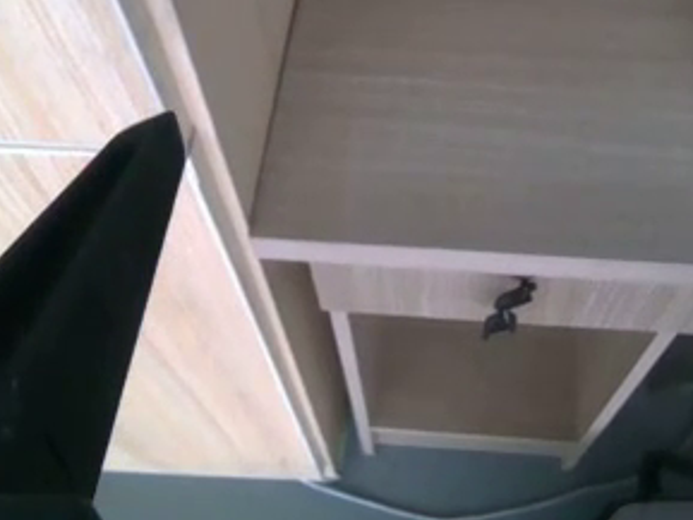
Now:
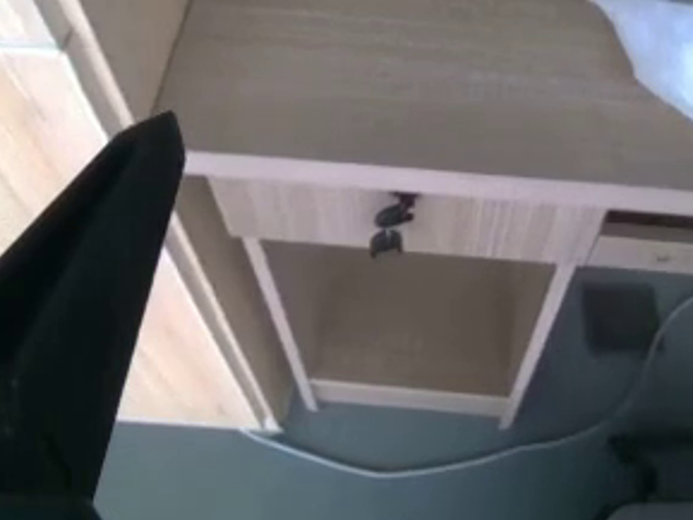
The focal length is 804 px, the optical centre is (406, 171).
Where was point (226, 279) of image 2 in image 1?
[305, 345]
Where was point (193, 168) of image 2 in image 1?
[301, 257]
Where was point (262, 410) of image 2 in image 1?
[323, 460]
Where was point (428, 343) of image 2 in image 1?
[489, 386]
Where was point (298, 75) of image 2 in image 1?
[407, 151]
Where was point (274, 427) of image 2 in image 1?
[333, 475]
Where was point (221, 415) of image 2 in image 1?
[283, 467]
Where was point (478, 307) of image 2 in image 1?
[539, 347]
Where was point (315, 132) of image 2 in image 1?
[433, 217]
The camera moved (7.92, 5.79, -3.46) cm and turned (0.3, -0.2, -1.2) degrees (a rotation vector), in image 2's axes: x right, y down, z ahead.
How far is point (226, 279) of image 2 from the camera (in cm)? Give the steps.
Match in image 1: (305, 345)
Lens distortion: small
Without the rotation = (305, 345) rotated by (-0.3, 0.2, 1.2) degrees = (304, 347)
Disparity in x = 304 - 226 = 78 px
Pixels from centre = 304 - 406 = -102 px
Depth = (focal length * move right - pixels from centre * move ahead) / disparity = (804 * 7.92 - (-102) * (-3.46)) / 78 = (6367.68 - 352.92) / 78 = 6014.76 / 78 = 77.1 cm
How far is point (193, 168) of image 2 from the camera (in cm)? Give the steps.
Match in image 1: (301, 257)
Lens distortion: small
Without the rotation = (301, 257) rotated by (-0.3, 0.2, 1.2) degrees = (302, 259)
Disparity in x = 302 - 193 = 109 px
Pixels from centre = 302 - 406 = -104 px
Depth = (focal length * move right - pixels from centre * move ahead) / disparity = (804 * 7.92 - (-104) * (-3.46)) / 109 = (6367.68 - 359.84) / 109 = 6007.84 / 109 = 55.1 cm
